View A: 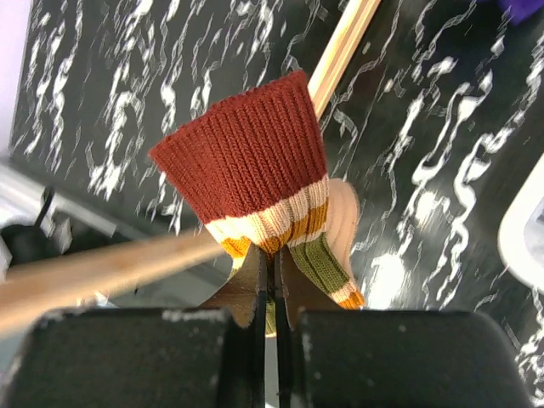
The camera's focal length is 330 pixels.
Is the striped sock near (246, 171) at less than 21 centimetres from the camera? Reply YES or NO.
YES
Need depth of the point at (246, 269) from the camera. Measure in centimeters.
approximately 11.1 centimetres
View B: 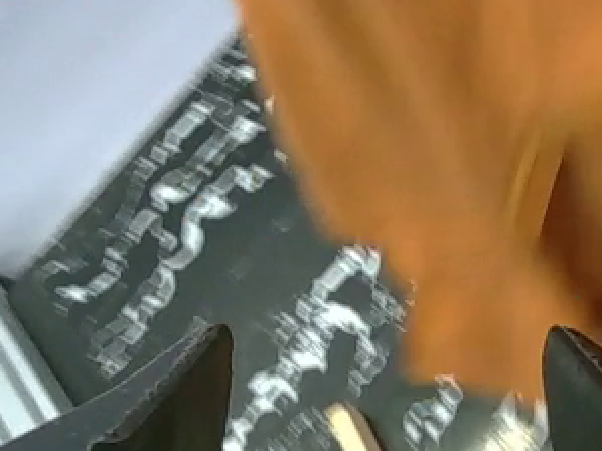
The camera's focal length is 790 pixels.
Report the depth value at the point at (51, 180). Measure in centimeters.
approximately 66.1 centimetres
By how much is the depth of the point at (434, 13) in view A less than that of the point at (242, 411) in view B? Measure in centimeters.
17.9 centimetres
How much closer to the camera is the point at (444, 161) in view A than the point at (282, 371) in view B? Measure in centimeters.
17.0 centimetres
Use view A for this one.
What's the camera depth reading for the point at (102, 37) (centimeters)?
approximately 49.7 centimetres
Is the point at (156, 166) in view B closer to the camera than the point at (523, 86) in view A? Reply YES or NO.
NO
